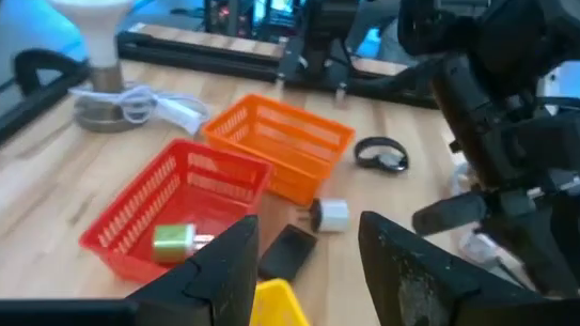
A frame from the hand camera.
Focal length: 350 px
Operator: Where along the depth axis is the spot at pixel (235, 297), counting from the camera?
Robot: 7.2 centimetres
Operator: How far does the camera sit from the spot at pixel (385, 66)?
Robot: 73.2 centimetres
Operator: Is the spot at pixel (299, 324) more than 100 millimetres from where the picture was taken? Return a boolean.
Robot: True
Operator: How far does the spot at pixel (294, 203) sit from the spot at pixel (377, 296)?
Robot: 30.4 centimetres
